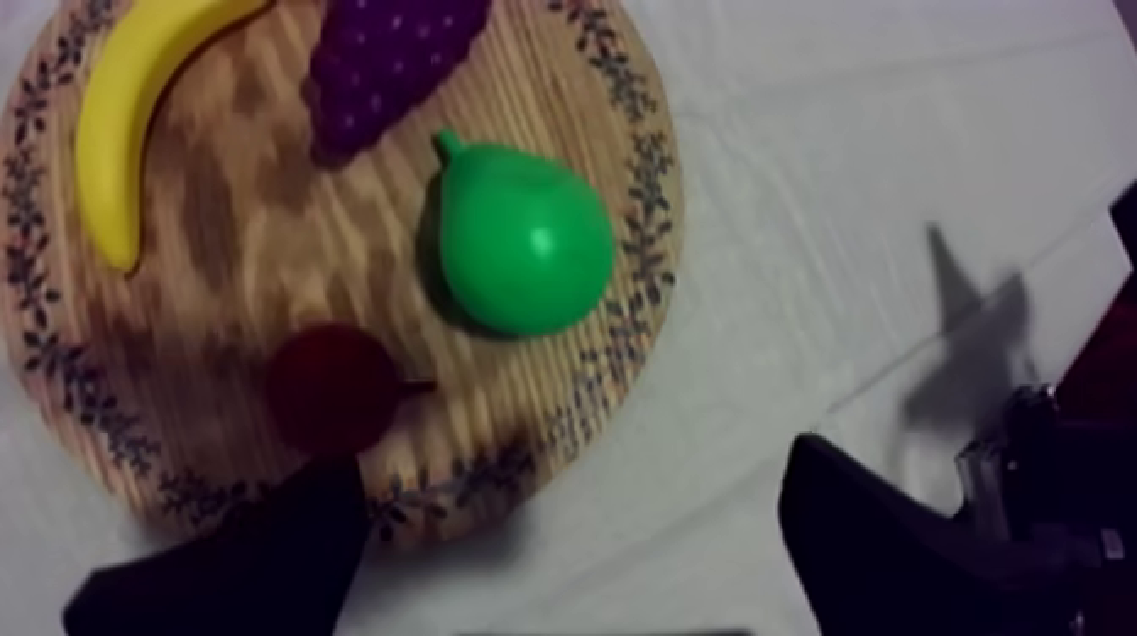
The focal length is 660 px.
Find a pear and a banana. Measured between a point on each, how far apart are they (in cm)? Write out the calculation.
Pear: pixel (515, 239), depth: about 22.8 cm
Banana: pixel (126, 120), depth: about 20.7 cm
Difference across the image: about 16.5 cm
Depth difference = 22.8 - 20.7 = 2.1 cm
Total distance = sqrt(difference across the image^2 + depth difference^2) = sqrt(16.5^2 + 2.1^2) = 16.6 cm
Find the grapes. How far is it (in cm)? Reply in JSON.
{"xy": [388, 63], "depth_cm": 23.4}
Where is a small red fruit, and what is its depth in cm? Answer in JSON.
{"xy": [334, 388], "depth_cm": 22.3}
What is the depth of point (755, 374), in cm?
32.8
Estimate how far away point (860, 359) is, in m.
0.35
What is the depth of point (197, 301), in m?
0.24
